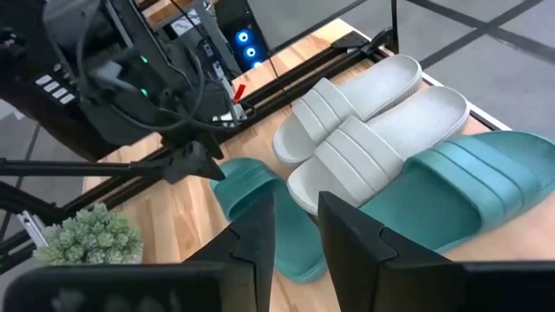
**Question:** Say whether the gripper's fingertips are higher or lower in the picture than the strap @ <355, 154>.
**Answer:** lower

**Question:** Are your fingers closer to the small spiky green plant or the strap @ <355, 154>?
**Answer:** strap

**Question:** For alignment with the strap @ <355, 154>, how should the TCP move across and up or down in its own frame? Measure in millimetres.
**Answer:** right: 87, then down: 67

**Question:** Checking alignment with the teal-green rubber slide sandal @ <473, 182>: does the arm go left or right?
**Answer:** right

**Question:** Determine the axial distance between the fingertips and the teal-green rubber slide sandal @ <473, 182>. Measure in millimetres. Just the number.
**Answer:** 146

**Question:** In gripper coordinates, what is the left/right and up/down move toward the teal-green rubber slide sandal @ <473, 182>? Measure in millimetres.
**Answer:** right: 179, then down: 65

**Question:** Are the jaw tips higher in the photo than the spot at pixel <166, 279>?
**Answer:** yes

